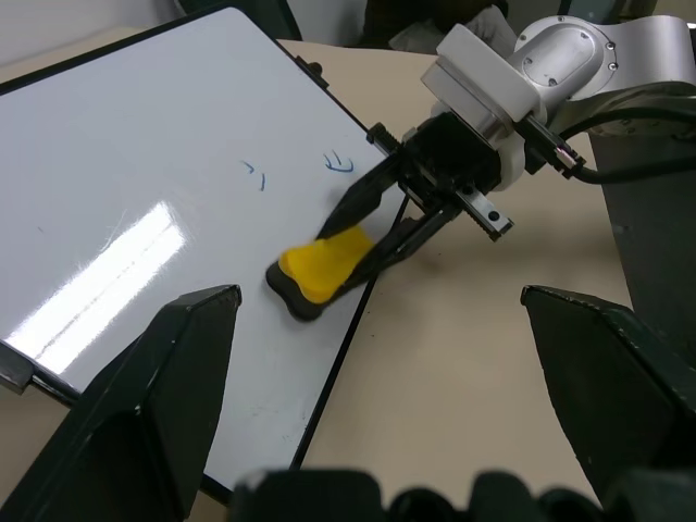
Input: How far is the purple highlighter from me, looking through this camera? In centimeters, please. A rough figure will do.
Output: No purple highlighter in this image.
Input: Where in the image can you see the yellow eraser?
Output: (x=317, y=269)
